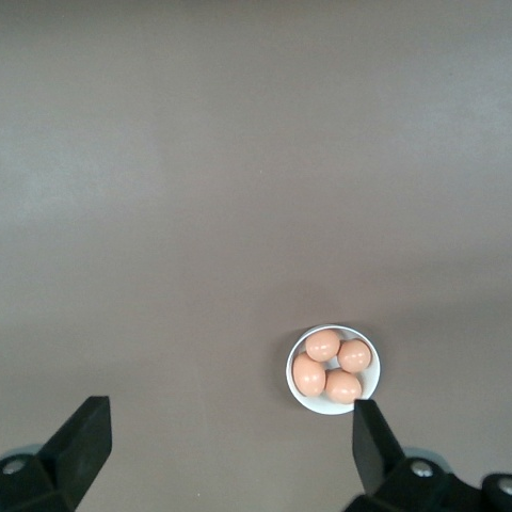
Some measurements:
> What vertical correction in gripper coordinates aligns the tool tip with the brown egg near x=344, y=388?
Down: 5.7 inches.
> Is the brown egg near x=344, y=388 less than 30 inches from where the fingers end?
Yes.
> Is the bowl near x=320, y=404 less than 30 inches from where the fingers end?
Yes.
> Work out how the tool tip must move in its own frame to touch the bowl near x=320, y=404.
Right: 3.5 inches, then down: 6.7 inches, then forward: 13.7 inches.
